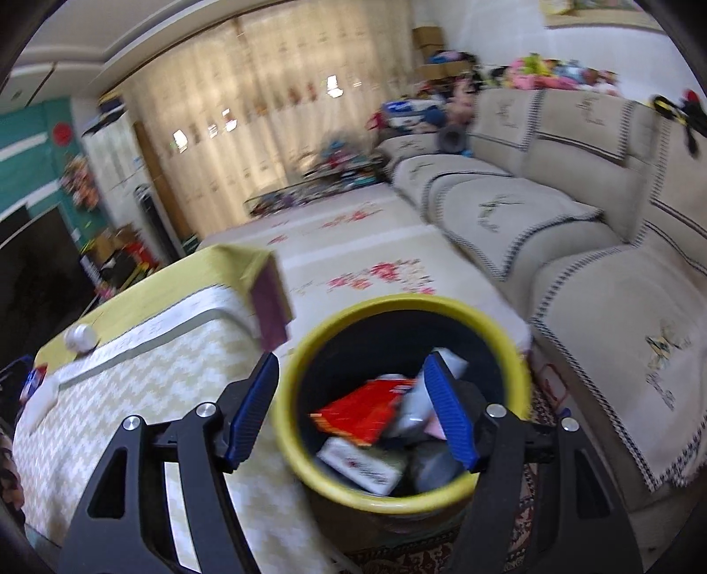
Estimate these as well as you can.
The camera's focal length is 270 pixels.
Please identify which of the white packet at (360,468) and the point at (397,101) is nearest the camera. The white packet at (360,468).
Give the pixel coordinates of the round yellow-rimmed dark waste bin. (292,367)
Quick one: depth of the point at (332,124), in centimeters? 233.0 cm.
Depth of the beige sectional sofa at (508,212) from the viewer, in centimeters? 81.0 cm.
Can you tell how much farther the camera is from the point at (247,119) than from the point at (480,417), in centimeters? 208.8 cm.
